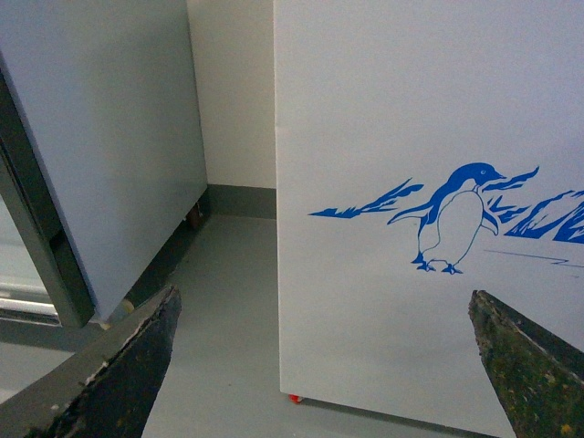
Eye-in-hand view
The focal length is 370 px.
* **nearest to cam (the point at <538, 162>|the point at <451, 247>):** the point at <538, 162>
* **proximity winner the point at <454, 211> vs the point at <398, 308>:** the point at <454, 211>
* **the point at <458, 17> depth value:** 27.4 cm
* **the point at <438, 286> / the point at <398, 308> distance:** 5.6 cm
